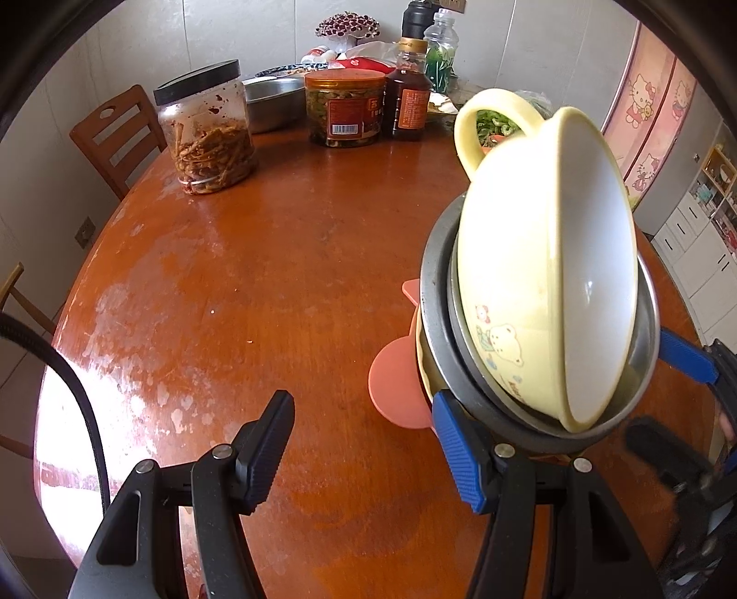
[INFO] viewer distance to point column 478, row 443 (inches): 3.1
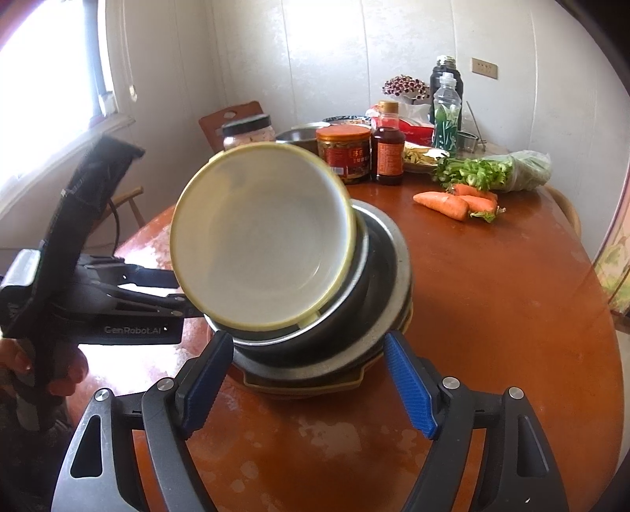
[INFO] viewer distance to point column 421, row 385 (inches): 2.9
